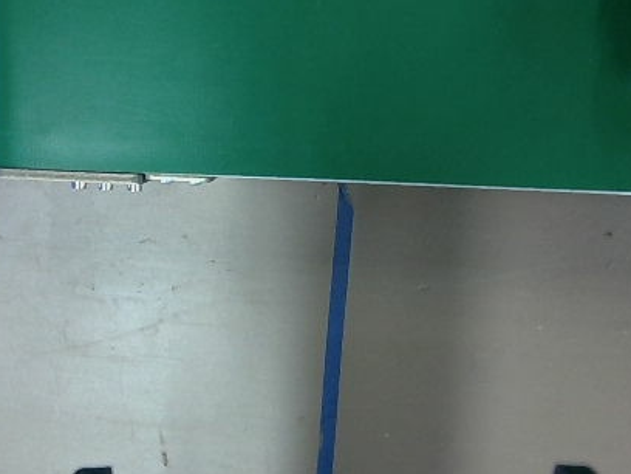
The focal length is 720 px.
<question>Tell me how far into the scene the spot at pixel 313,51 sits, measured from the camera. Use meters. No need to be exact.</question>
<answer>I'd say 0.35m.</answer>
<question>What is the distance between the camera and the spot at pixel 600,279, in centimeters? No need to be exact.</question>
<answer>I'd estimate 45cm.</answer>
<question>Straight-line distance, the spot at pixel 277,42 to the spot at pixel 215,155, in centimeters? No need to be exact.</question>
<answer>About 6cm.</answer>
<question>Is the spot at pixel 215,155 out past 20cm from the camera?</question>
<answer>Yes.</answer>
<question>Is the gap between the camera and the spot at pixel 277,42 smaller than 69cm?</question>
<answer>Yes.</answer>
